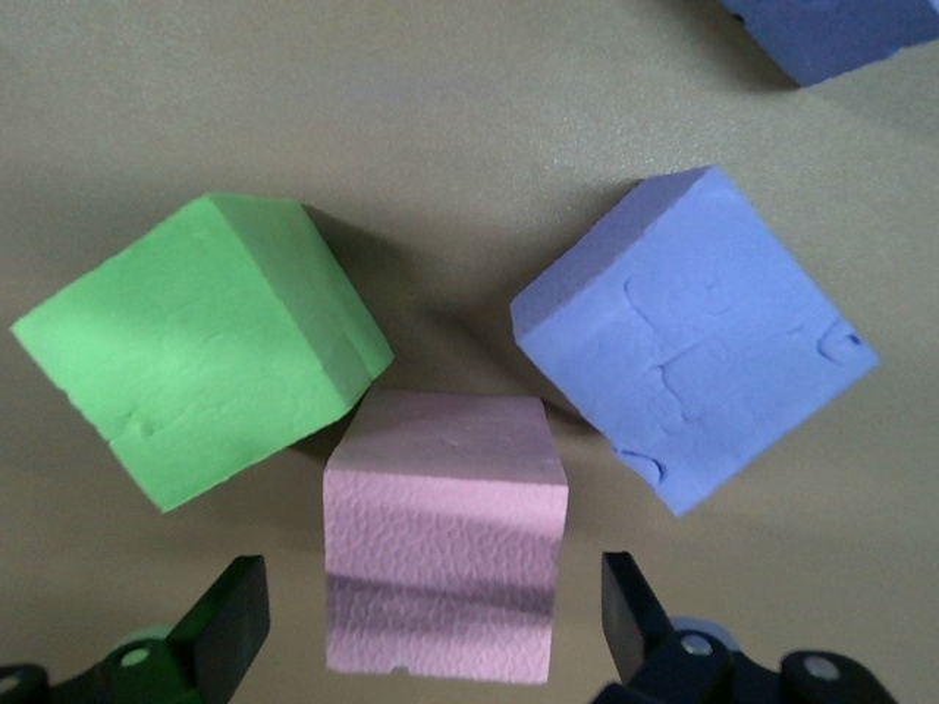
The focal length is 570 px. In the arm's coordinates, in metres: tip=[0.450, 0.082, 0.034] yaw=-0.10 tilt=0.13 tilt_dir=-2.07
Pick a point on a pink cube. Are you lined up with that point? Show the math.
Pink cube: pixel (443, 515)
Spot straight below the gripper: (435, 560)
Gap right in the picture ~ 0.005 m
Gap up in the picture ~ 0.027 m
Picture right, in the arm's axes = (cos(yaw), sin(yaw)) = (cos(-0.10), sin(-0.10)) = (0.995, -0.100)
Picture up, in the arm's axes = (-sin(yaw), cos(yaw)) = (0.100, 0.995)
Move = gap right * picture right + gap up * picture up = 0.005 * (0.995, -0.100) + 0.027 * (0.100, 0.995) = (0.008, 0.026) m
Goal = tip + move = (0.450, 0.082) + (0.008, 0.026) = (0.458, 0.108) m
Length of the move = sqrt(0.008**2 + 0.026**2) = 0.027 m
Lined up (within 0.02 m)? 0.027 >= 0.02, so no
